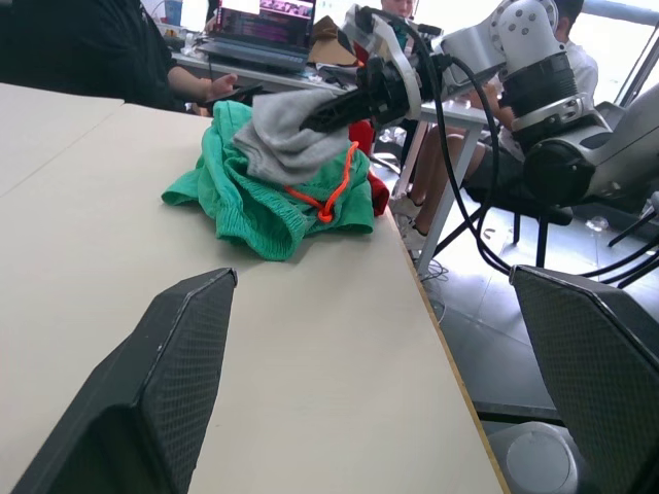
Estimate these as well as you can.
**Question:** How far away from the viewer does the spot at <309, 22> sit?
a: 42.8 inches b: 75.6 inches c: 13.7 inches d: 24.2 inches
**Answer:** a

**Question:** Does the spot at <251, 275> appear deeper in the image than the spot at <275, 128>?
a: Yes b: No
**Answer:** b

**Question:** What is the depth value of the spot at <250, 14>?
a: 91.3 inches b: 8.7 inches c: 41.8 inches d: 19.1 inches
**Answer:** c

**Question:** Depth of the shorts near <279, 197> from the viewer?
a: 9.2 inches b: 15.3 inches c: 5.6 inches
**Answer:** b

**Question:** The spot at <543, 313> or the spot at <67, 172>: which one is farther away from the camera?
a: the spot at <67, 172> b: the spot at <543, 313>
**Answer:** a

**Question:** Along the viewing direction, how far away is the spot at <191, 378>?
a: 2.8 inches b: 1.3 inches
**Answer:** a

